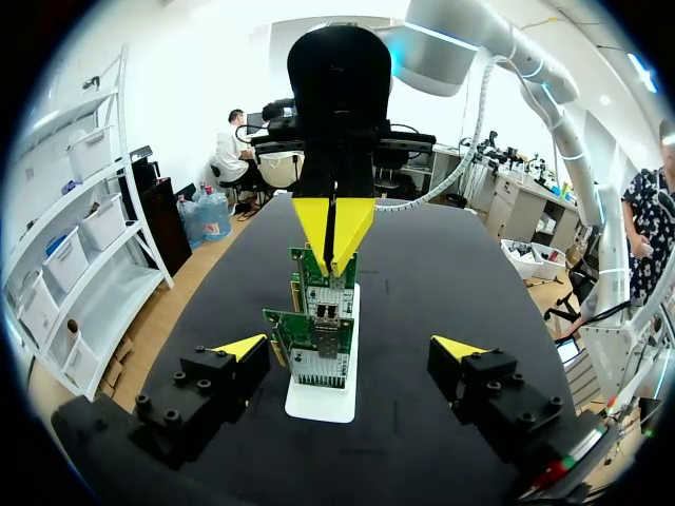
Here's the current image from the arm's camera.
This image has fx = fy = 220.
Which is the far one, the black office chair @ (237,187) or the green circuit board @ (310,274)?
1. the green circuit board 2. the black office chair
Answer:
2.
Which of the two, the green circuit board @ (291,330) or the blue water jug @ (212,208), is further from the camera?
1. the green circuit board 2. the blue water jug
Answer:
2.
